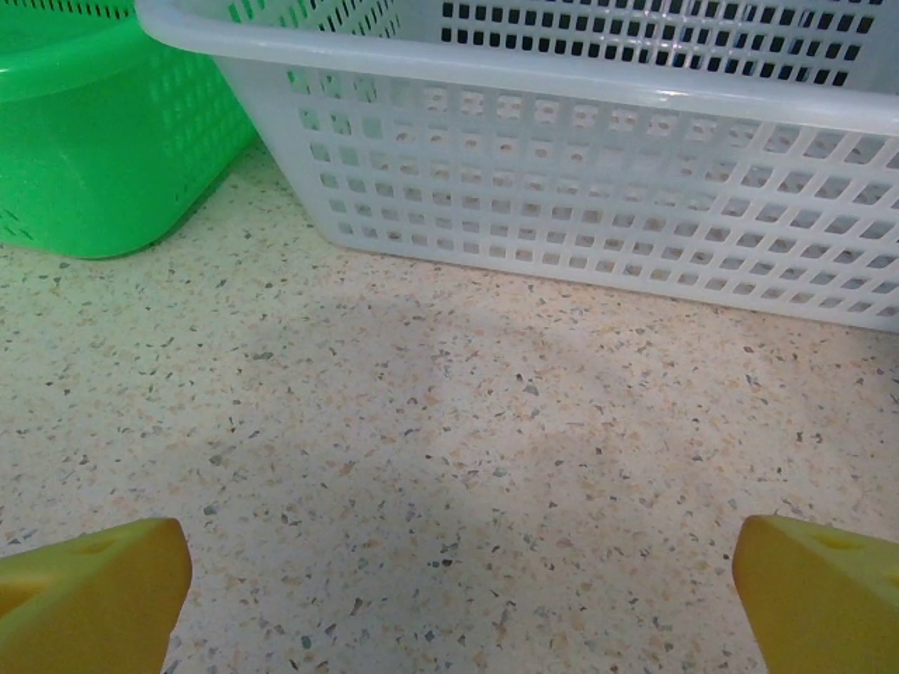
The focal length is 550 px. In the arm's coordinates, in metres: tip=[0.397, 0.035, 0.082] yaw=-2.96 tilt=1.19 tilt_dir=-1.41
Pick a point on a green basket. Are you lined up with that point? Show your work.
Green basket: at (120, 122)
Where the gripper would land if lowered vertically: (447, 650)
Offset right in the picture ~ -0.116 m
Offset up in the picture ~ 0.146 m
Picture right, in the arm's axes = (cos(yaw), sin(yaw)) = (cos(-2.96), sin(-2.96)) = (-0.984, -0.181)
Picture up, in the arm's axes = (-sin(yaw), cos(yaw)) = (0.181, -0.984)
Move = offset right * picture right + offset up * picture up = -0.116 * (-0.984, -0.181) + 0.146 * (0.181, -0.984) = (0.141, -0.123) m
Goal = tip + move = (0.397, 0.035) + (0.141, -0.123) = (0.538, -0.088) m
Distance to move = sqrt(0.141**2 + (-0.123)**2) = 0.187 m
Lined up (within 0.02 m)? 0.187 >= 0.02, so no
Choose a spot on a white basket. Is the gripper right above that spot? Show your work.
White basket: at (722, 172)
Where the gripper would land if lowered vertically: (447, 650)
Offset right in the picture ~ 0.075 m
Offset up in the picture ~ 0.101 m
Picture right, in the arm's axes = (cos(yaw), sin(yaw)) = (cos(-2.96), sin(-2.96)) = (-0.984, -0.181)
Picture up, in the arm's axes = (-sin(yaw), cos(yaw)) = (0.181, -0.984)
Move = offset right * picture right + offset up * picture up = 0.075 * (-0.984, -0.181) + 0.101 * (0.181, -0.984) = (-0.056, -0.113) m
Goal = tip + move = (0.397, 0.035) + (-0.056, -0.113) = (0.341, -0.078) m
Distance to move = sqrt((-0.056)**2 + (-0.113)**2) = 0.126 m
Lined up (within 0.02 m)? 0.126 >= 0.02, so no
